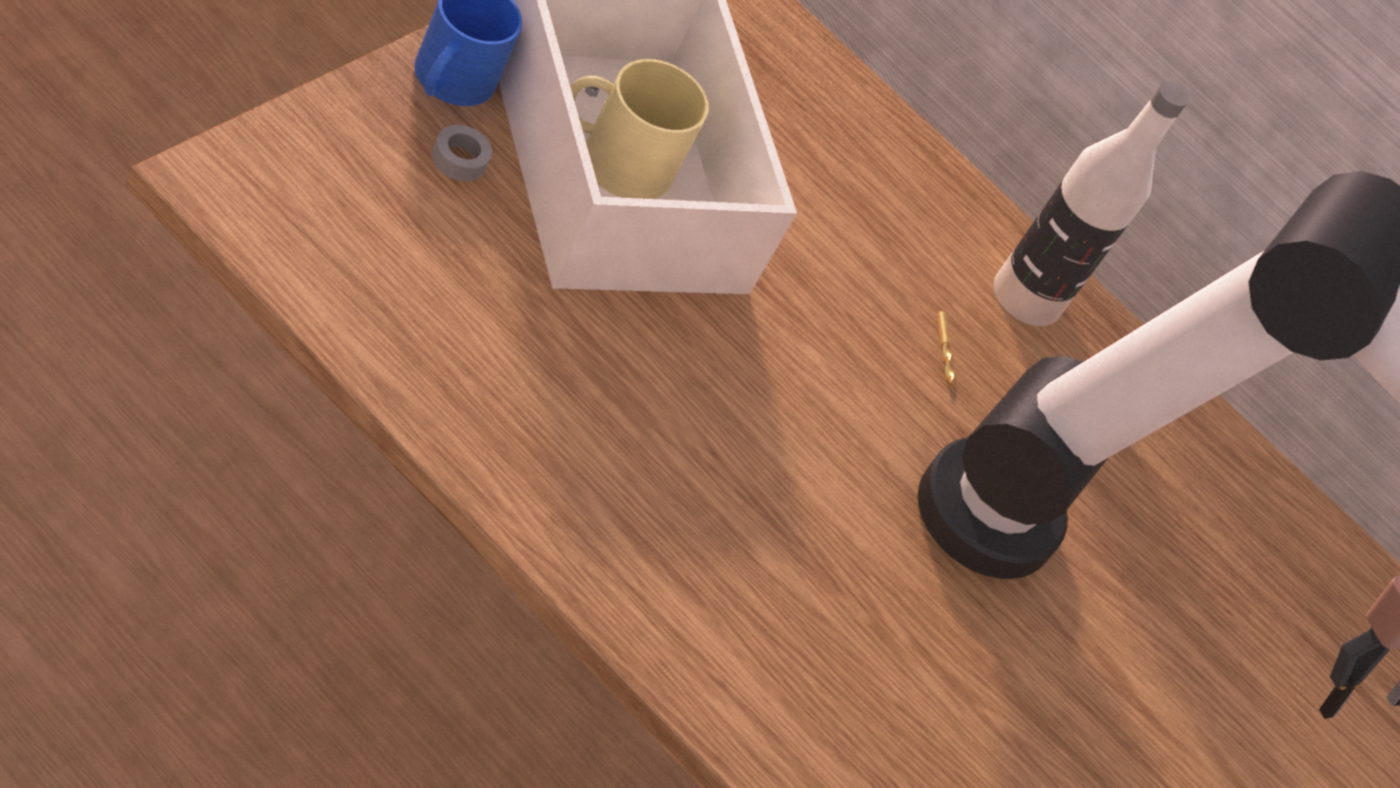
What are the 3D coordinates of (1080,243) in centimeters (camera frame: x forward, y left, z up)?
(238.9, -36.3, 14.4)

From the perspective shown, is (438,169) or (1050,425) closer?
(1050,425)

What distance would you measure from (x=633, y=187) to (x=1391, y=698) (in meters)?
0.83

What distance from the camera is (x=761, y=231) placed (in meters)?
2.29

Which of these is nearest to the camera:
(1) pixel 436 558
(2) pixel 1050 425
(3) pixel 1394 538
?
(2) pixel 1050 425

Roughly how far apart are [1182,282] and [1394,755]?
702 mm

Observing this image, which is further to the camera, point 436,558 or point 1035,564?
point 436,558

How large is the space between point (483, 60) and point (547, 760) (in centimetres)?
91.0

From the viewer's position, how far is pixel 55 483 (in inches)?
112.86

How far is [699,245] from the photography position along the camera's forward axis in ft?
7.50

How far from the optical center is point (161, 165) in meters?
2.21

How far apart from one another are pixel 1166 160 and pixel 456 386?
0.97 metres

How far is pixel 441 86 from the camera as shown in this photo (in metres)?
2.36

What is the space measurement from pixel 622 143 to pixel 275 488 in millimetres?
841

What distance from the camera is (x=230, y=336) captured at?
10.105 feet

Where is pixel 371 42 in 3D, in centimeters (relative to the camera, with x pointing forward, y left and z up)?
(346.9, 45.5, 48.7)

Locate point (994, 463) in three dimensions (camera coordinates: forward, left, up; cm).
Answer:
(218.3, -25.7, -6.1)

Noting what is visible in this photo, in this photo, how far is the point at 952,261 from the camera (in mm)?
2496

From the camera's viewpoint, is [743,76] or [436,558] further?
[436,558]

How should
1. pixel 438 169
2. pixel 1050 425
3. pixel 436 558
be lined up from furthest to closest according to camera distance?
pixel 436 558, pixel 438 169, pixel 1050 425

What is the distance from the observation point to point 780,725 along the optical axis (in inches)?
82.07

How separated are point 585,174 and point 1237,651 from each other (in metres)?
0.74

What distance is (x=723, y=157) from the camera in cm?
240.4
